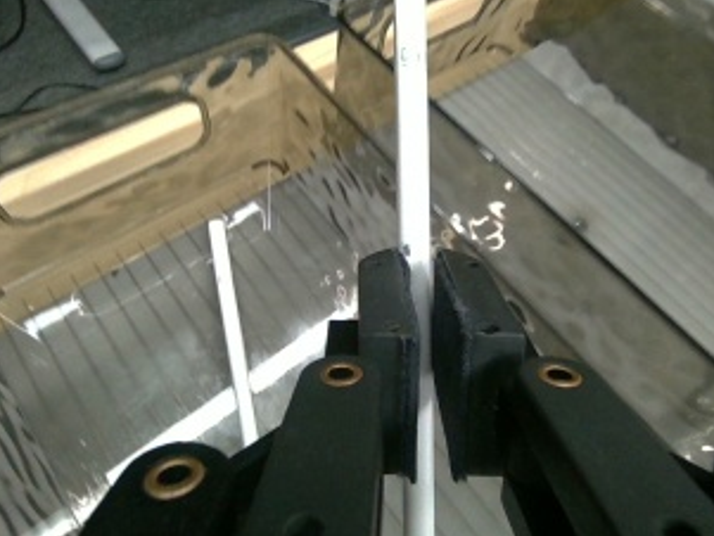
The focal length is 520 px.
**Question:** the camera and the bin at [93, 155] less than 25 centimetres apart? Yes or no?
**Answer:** Yes.

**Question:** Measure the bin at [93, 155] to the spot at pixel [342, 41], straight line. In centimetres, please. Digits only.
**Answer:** 11.1

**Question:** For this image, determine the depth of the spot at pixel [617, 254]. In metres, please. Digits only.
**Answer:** 0.268

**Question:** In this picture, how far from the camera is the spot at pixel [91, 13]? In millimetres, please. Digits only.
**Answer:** 1247

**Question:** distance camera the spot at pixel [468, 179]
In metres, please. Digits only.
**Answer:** 0.205

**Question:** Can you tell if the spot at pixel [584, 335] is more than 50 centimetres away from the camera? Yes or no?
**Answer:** No.

